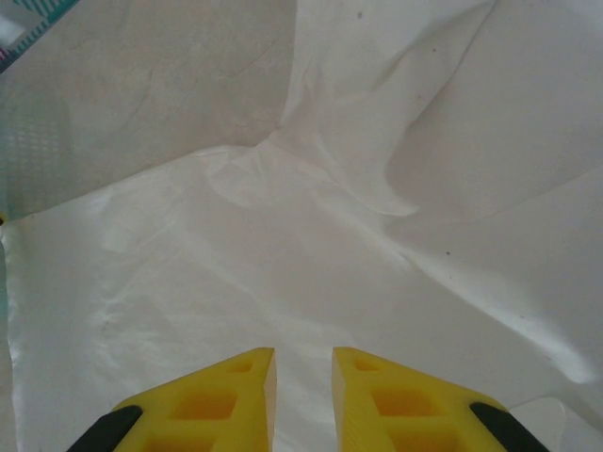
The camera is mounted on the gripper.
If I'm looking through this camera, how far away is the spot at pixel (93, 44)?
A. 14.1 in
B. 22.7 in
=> A
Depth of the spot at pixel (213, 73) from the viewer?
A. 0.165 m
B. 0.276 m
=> B
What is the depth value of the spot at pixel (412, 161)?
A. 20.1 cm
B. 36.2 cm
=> A
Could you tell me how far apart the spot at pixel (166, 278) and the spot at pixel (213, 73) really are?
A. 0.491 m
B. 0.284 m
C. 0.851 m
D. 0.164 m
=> D
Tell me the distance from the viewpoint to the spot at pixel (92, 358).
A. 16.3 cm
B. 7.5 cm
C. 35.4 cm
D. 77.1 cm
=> C
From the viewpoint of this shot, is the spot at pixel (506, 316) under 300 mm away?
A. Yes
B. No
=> A
